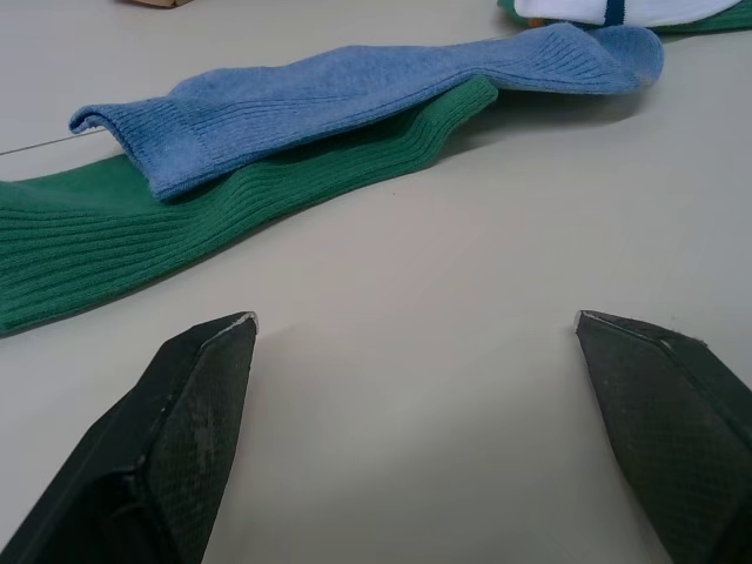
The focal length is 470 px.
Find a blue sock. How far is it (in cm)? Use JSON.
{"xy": [351, 87], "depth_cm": 17.6}
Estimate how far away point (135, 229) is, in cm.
14.0
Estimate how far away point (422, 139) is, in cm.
16.0
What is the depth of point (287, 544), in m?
0.08
